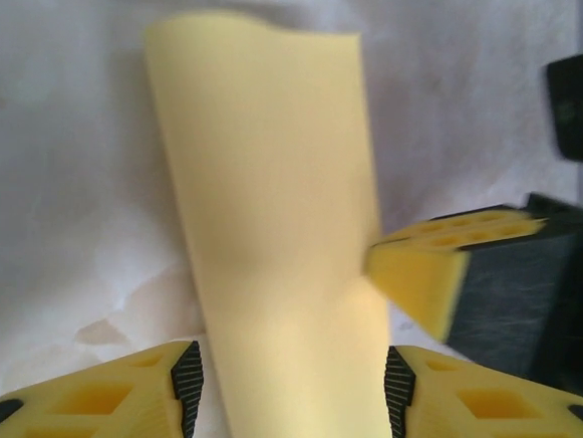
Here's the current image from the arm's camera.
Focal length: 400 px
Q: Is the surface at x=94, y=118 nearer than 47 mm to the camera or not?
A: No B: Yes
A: A: No
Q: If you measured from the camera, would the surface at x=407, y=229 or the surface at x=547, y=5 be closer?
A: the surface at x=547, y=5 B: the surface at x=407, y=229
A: B: the surface at x=407, y=229
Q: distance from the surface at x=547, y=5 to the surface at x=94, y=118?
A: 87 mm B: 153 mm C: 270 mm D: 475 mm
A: D: 475 mm
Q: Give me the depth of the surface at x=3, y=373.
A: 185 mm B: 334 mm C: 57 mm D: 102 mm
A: D: 102 mm
